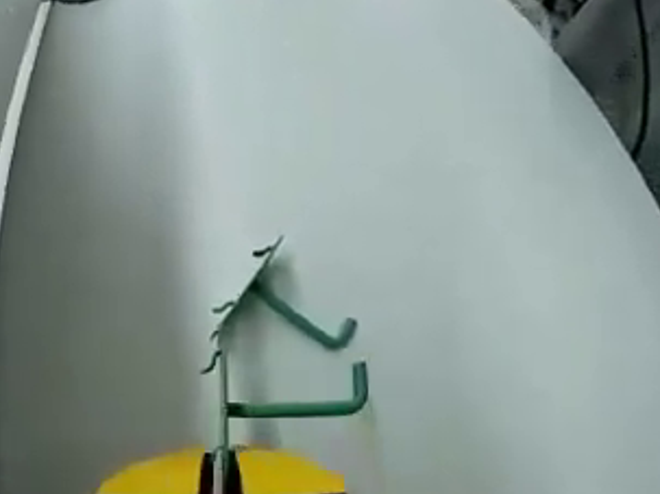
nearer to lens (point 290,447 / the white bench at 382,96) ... point 290,447
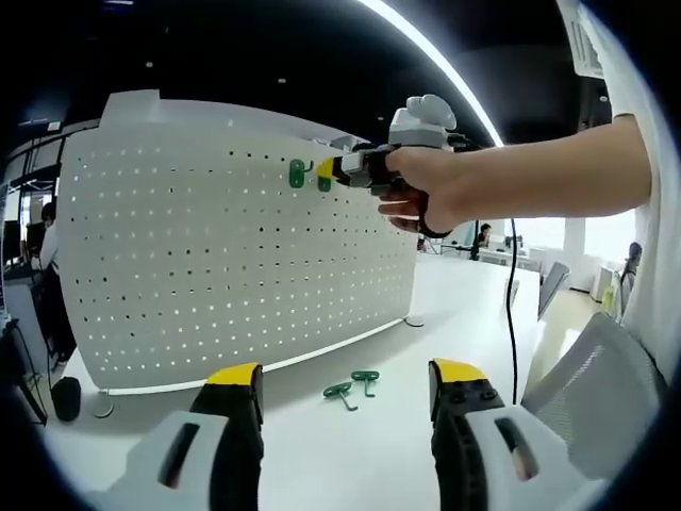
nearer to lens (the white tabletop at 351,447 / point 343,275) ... the white tabletop at 351,447
